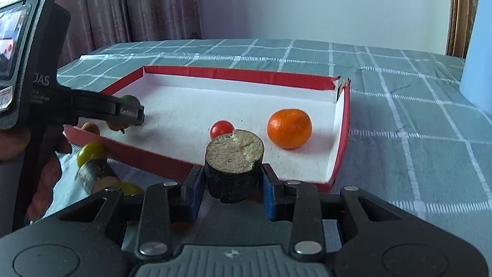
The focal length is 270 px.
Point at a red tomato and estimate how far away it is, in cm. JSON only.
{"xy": [221, 125], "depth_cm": 27.1}
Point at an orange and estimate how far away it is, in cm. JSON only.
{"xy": [290, 126], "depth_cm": 24.7}
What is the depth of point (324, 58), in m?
0.495
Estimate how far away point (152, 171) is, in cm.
24.2
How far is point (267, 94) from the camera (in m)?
0.360
